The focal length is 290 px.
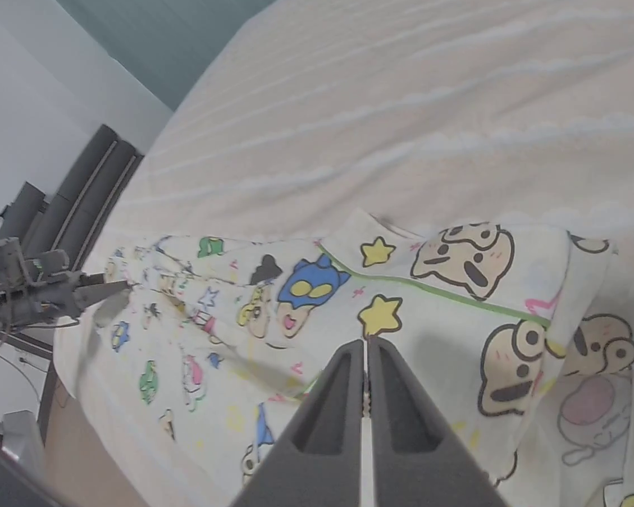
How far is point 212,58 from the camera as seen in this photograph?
1645mm

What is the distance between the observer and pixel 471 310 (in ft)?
0.38

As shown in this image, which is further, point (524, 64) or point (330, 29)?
point (330, 29)

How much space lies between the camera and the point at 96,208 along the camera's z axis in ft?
5.82

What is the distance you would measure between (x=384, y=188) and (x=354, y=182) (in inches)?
1.29

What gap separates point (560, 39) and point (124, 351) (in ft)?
1.92

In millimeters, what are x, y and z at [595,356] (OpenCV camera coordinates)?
(123, 55, 97)

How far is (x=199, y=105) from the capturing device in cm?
70.9

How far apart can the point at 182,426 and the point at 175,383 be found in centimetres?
4.0

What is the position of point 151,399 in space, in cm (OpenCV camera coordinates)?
(-16.4, 14.9, 26.6)

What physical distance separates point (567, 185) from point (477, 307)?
0.10 metres

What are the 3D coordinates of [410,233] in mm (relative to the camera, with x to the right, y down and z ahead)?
(61, -12, 184)

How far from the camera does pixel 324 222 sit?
245mm

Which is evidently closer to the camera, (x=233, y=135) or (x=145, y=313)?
(x=145, y=313)

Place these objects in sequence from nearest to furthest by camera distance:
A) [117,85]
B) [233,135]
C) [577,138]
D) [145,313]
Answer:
1. [577,138]
2. [145,313]
3. [233,135]
4. [117,85]

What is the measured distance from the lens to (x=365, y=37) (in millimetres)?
361

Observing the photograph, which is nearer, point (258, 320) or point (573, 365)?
point (573, 365)

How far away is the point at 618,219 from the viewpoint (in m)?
0.11

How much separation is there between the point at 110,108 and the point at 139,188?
1.78m

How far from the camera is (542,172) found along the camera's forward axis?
0.482 feet

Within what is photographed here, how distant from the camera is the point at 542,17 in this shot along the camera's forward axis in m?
0.18

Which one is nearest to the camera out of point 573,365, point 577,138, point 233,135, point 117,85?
point 573,365

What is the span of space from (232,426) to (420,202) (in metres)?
0.21
